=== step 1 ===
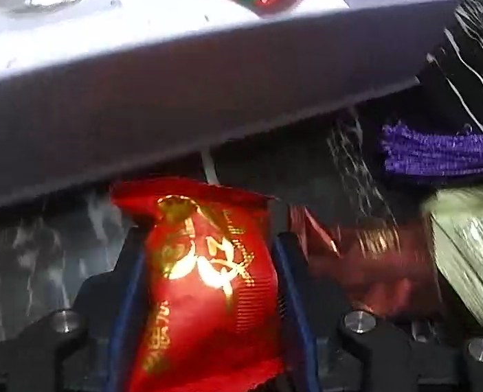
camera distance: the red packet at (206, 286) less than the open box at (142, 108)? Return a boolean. true
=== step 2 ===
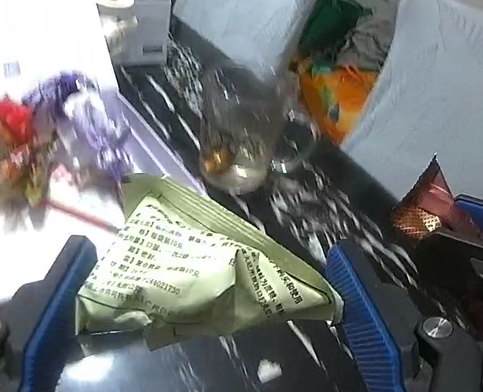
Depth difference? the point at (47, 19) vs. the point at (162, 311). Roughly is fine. 30 cm
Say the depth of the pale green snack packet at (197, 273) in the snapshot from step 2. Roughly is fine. 10 cm
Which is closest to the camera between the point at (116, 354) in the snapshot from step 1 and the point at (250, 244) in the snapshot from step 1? the point at (116, 354) in the snapshot from step 1
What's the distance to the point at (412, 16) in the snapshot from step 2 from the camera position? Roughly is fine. 65 cm
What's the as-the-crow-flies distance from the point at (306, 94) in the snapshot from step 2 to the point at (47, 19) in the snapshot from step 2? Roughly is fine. 141 cm
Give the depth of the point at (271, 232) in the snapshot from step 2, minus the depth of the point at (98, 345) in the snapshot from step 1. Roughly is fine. 32 cm
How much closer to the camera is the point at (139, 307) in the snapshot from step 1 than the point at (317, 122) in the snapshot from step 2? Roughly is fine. 155 cm
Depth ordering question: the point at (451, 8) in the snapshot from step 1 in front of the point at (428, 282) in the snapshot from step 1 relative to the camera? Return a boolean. false
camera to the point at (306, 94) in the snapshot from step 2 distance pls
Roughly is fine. 170 cm
